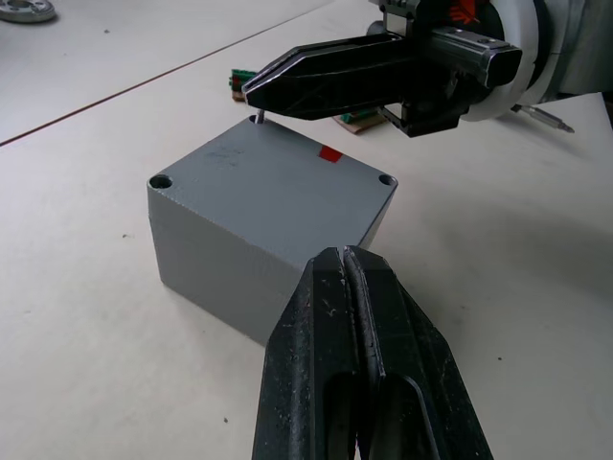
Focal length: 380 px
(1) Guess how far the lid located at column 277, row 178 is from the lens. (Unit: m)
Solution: 0.15
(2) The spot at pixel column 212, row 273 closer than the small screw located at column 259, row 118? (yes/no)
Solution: yes
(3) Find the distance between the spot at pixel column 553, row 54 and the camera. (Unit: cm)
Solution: 16
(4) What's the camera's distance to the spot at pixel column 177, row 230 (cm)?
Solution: 14
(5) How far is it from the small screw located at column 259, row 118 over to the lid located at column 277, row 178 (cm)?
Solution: 4
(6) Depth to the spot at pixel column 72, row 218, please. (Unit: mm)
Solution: 187
